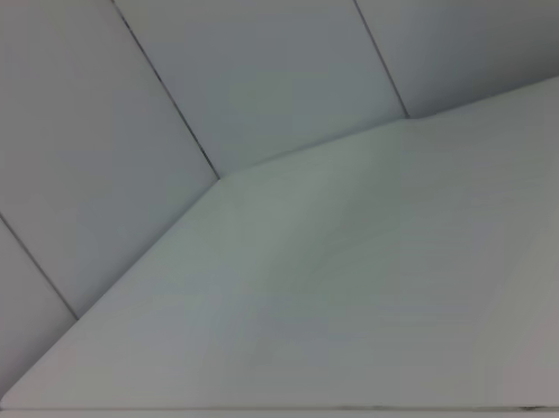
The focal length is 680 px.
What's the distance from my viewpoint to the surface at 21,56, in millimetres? 1023
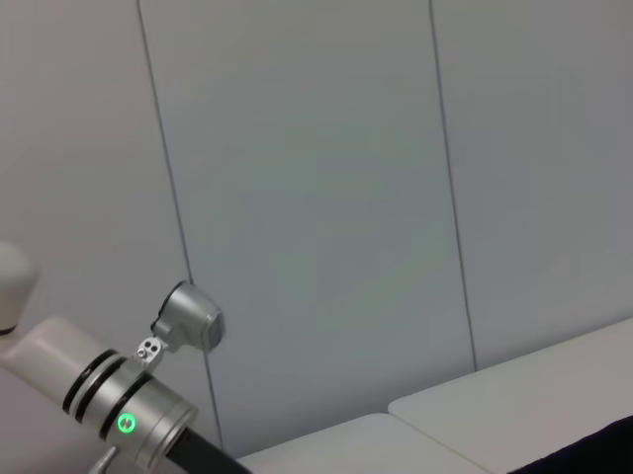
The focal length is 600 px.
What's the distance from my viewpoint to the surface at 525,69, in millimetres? 908
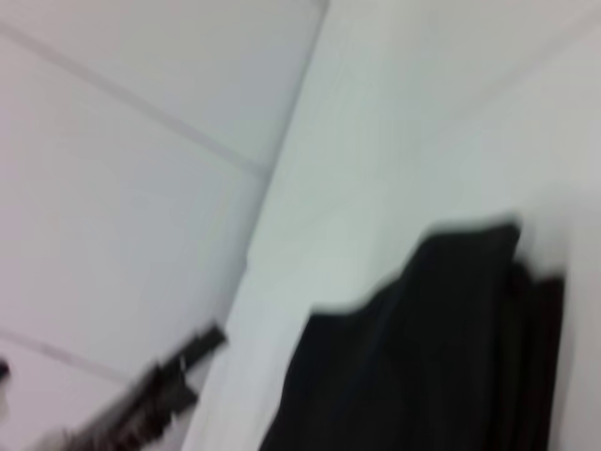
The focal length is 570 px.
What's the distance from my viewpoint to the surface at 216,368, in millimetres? 809
